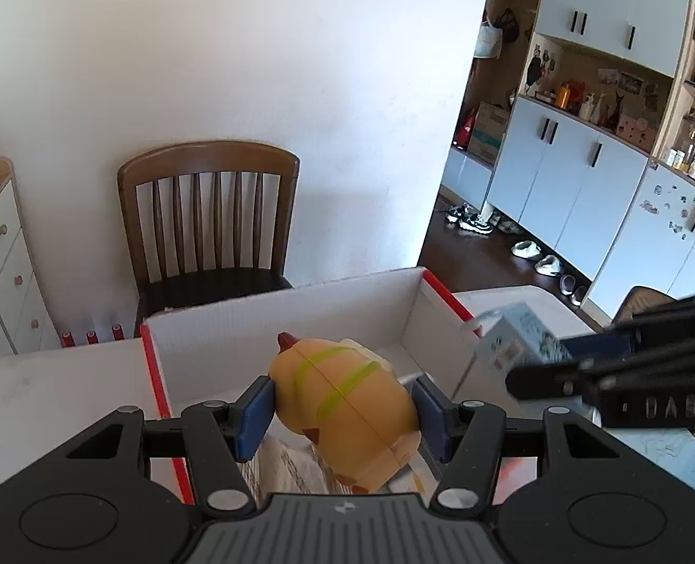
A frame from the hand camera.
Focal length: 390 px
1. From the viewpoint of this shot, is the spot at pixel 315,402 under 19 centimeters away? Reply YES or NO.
YES.
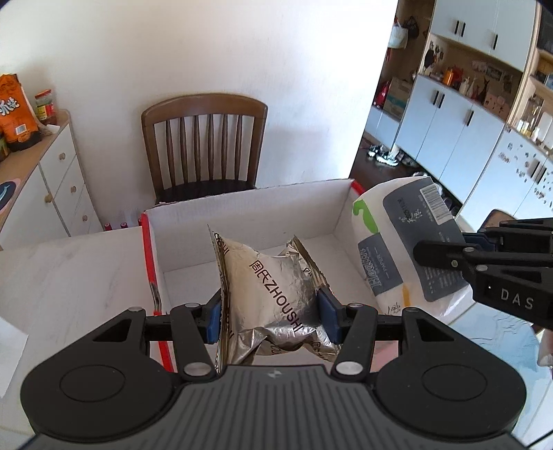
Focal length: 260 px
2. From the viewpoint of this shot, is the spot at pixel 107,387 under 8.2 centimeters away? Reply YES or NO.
YES.
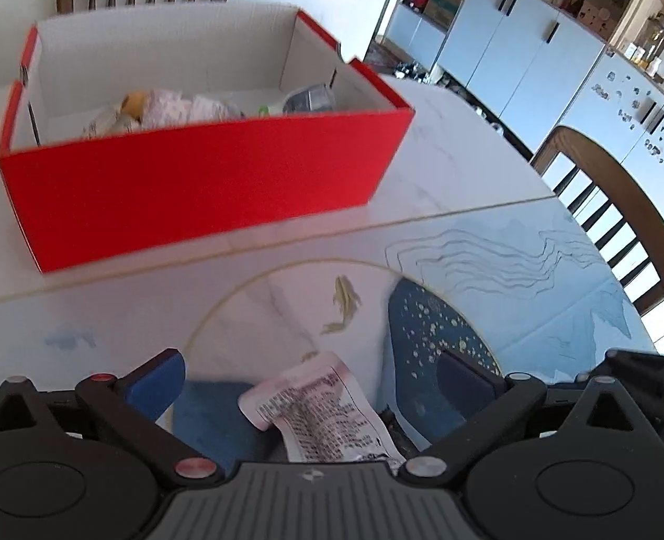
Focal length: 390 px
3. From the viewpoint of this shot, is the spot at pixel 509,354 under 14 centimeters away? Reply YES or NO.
NO.
